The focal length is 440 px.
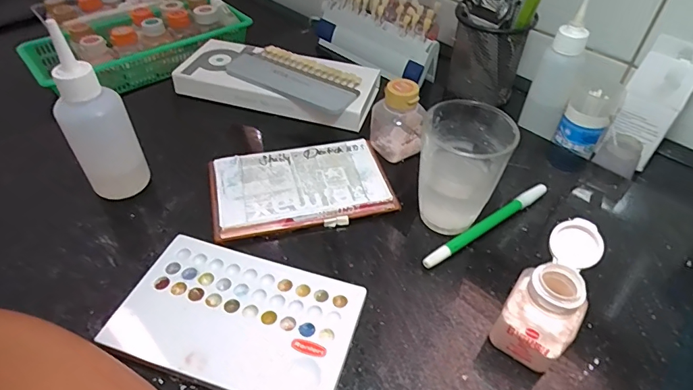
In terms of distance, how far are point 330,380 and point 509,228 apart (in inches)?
7.90

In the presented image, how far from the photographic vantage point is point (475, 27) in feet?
1.543

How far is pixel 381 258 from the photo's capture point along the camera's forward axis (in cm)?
34.1

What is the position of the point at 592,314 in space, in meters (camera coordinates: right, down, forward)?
(0.174, 0.085, 0.309)

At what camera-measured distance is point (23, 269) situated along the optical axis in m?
0.319

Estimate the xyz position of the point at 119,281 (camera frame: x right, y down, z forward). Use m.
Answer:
(-0.165, 0.063, 0.317)

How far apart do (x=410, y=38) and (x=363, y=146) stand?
17.1 centimetres

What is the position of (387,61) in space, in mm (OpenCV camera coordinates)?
(49, -159, 520)

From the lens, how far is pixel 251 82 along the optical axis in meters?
0.452

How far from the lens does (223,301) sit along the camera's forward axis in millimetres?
299

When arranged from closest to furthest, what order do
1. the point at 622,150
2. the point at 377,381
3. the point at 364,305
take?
1. the point at 377,381
2. the point at 364,305
3. the point at 622,150

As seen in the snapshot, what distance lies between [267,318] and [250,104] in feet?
0.837

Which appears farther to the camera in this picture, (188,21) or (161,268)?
(188,21)

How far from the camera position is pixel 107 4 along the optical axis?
0.660 m

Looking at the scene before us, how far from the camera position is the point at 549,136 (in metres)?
0.465

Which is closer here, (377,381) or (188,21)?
(377,381)

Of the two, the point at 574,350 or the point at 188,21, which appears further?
the point at 188,21

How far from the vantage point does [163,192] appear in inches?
15.12

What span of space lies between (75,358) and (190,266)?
10.2 centimetres

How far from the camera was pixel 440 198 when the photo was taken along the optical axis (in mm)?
342

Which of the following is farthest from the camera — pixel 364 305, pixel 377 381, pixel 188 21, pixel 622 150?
pixel 188 21

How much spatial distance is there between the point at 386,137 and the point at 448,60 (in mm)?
166

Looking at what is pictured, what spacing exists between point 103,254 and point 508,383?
12.06 inches
